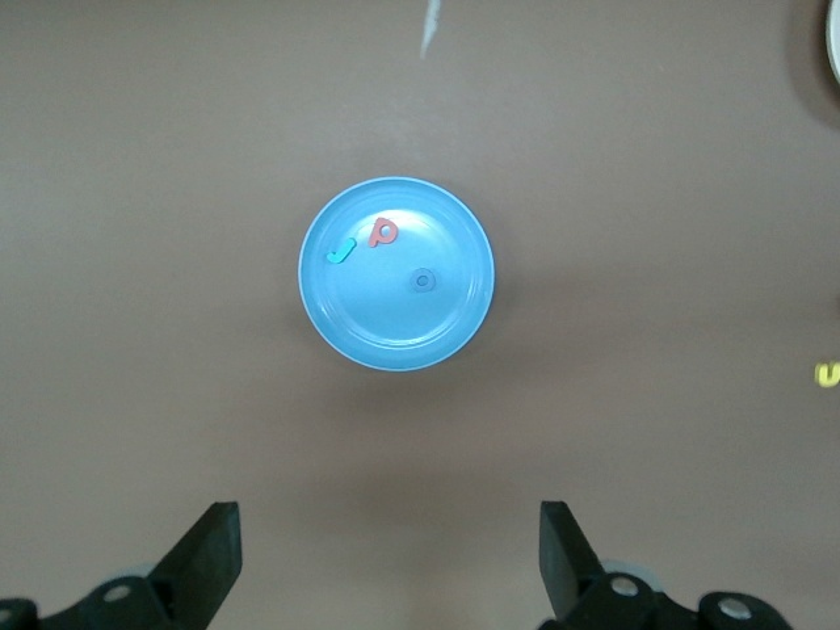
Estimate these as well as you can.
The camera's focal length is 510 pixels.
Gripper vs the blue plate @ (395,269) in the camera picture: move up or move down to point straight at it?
up

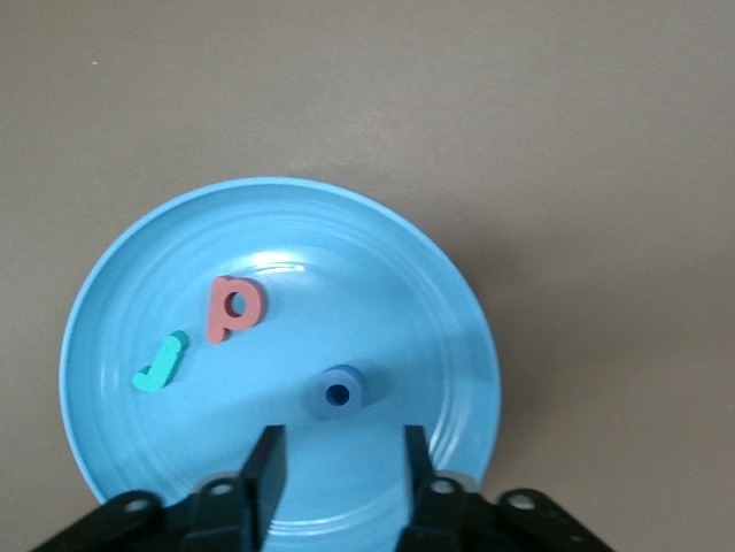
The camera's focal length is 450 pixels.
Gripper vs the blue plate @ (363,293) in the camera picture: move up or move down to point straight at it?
up

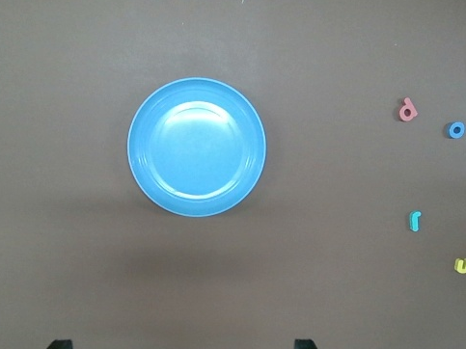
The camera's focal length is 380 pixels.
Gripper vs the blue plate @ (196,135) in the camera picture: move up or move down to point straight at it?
up

